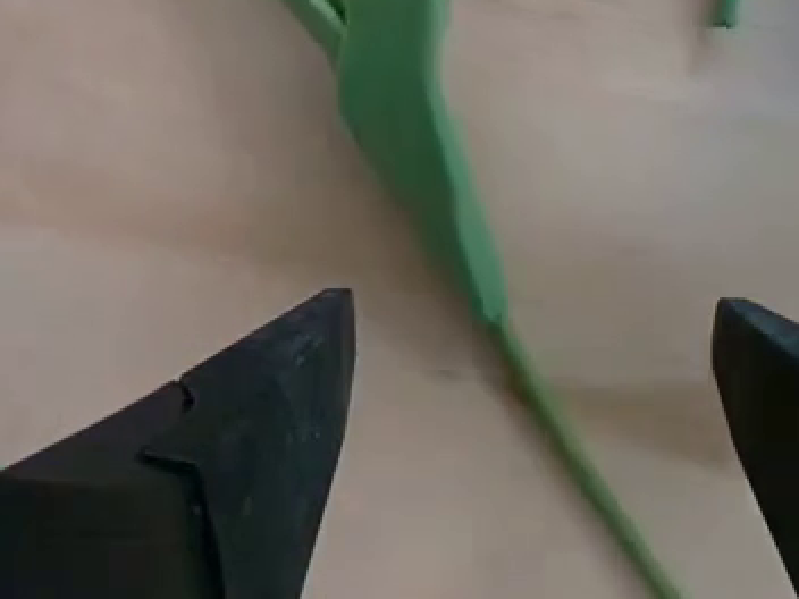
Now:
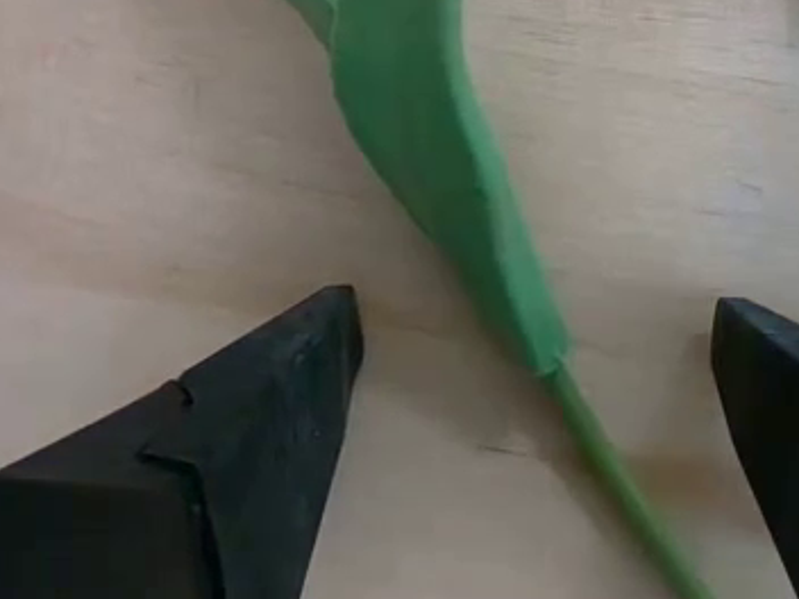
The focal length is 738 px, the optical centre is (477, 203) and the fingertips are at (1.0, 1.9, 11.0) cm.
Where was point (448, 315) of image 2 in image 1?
[411, 262]
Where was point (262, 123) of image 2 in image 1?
[269, 110]
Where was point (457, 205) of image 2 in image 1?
[429, 194]
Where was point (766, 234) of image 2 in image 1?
[668, 217]
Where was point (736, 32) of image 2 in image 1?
[650, 60]
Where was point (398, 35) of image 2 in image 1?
[392, 52]
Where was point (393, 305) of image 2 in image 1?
[368, 258]
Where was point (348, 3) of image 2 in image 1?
[354, 35]
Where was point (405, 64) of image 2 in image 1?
[395, 84]
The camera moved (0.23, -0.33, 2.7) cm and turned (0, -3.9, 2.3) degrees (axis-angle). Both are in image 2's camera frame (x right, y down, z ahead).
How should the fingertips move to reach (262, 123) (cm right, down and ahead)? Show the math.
Same point in image 1: (269, 110)
Lens distortion: small
Corrected for the turn = (269, 110) rotated by (0, 3.9, -2.3) degrees = (319, 119)
Shift in x = 319 - 262 = 57 px
Pixels from centre = 319 - 477 = -158 px
Depth = (focal length * move right - pixels from centre * move ahead) / shift = (738 * 0.23 - (-158) * 2.7) / 57 = (169.74 - (-426.6)) / 57 = 596.34 / 57 = 10.5 cm
Right of the camera = (x - centre x) * depth / focal length = (262 - 477) * 10.5 / 738 = -3.1 cm
Down from the camera = (y - centre y) * depth / focal length = (123 - 203) * 10.5 / 738 = -1.1 cm
From the fingertips = (right, down, depth) - fingertips = (-3.1, -1.1, 10.5) - (1.0, 1.9, 11.0) = (-4.1, -3.0, -0.5) cm
Between the fingers? no
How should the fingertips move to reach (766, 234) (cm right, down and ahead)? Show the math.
Same point in image 1: (668, 217)
Lens distortion: small
Corrected for the turn = (668, 217) rotated by (0, 3.9, -2.3) degrees = (723, 208)
Shift in x = 723 - 766 = -43 px
Pixels from centre = 723 - 477 = 246 px
Depth = (focal length * move right - pixels from centre * move ahead) / shift = (738 * 0.23 - 246 * 2.7) / (-43) = (169.74 - 664.2) / (-43) = -494.46 / (-43) = 11.5 cm
Right of the camera = (x - centre x) * depth / focal length = (766 - 477) * 11.5 / 738 = 4.5 cm
Down from the camera = (y - centre y) * depth / focal length = (234 - 203) * 11.5 / 738 = 0.5 cm
From the fingertips = (right, down, depth) - fingertips = (4.5, 0.5, 11.5) - (1.0, 1.9, 11.0) = (3.5, -1.4, 0.5) cm
Between the fingers? maybe
